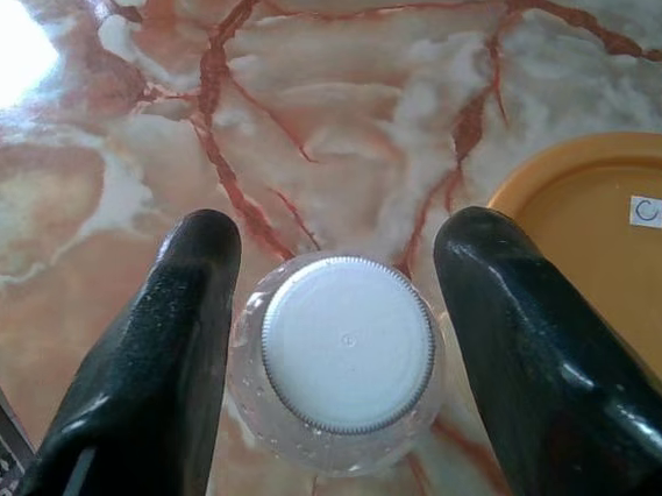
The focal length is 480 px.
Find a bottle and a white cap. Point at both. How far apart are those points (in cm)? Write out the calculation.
Bottle: at (334, 368), depth: about 8.0 cm
White cap: at (347, 341), depth: about 8.1 cm
Offset in the image plane: about 0.5 cm
Depth offset = 8.1 - 8.0 = 0.1 cm
Distance = sqrt(offset in the image plane^2 + depth offset^2) = sqrt(0.5^2 + 0.1^2) = 0.5 cm
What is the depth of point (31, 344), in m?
0.215
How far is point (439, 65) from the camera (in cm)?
26.3
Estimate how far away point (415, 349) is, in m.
0.079
